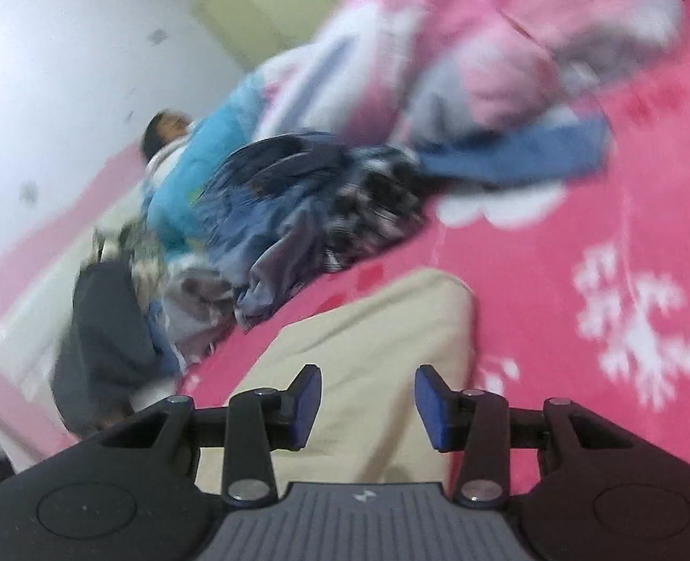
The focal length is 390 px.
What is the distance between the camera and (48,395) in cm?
92.1

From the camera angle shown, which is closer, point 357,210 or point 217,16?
point 357,210

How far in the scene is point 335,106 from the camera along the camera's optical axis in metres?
0.596

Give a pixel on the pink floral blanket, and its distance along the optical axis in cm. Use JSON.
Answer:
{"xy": [648, 274], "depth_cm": 20.9}

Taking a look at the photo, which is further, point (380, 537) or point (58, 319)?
point (58, 319)

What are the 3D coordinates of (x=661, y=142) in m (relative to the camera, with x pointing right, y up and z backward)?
(0.309, 0.138, -0.279)

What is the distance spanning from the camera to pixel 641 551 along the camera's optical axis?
3.2cm

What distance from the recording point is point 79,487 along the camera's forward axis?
0.153 ft

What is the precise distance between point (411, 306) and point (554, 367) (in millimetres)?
124

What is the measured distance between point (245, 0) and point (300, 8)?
0.364m

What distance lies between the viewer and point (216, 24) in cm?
203.3

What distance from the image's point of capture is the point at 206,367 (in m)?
0.642

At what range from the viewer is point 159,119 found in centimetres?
138.3

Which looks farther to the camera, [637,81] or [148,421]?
[637,81]

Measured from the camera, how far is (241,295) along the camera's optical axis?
0.646m

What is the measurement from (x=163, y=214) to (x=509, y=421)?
3.006 feet

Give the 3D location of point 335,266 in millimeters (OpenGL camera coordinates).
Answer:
(-14, 20, -580)

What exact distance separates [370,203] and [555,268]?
275 millimetres
